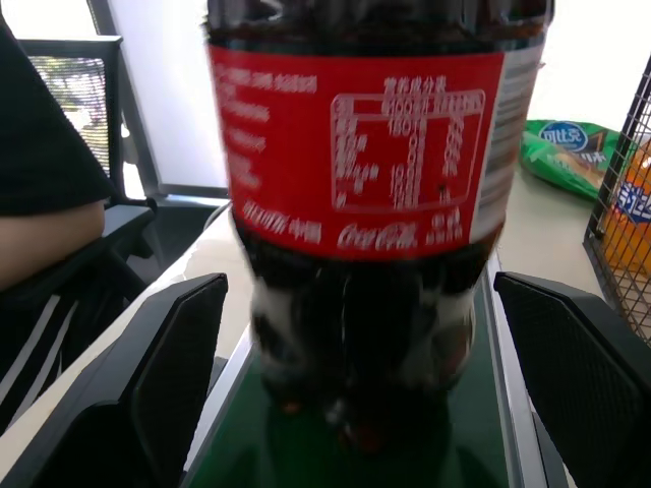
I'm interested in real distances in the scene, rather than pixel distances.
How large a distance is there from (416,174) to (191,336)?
2.02 inches

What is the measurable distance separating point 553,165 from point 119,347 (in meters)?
0.41

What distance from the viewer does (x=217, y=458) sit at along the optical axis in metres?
0.11

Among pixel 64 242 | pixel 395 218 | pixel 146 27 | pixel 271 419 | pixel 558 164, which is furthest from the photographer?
pixel 146 27

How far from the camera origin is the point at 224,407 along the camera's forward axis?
12.4cm

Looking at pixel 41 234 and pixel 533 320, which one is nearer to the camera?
pixel 533 320

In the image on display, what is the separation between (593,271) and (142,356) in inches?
12.50

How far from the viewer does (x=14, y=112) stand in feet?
1.32

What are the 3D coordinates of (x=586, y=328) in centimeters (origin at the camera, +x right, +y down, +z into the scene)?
(4.5, 1.4, 6.7)

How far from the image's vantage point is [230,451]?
112mm

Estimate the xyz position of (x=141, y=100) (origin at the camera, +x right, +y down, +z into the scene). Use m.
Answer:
(-0.424, -0.341, 0.924)

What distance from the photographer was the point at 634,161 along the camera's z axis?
0.857ft

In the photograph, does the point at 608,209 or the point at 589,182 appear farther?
the point at 589,182

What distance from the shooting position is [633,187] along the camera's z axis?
10.29 inches

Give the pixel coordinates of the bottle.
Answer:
[356, 183]

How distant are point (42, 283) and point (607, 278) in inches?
21.55

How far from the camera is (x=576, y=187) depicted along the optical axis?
1.200ft

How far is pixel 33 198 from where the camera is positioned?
424 mm
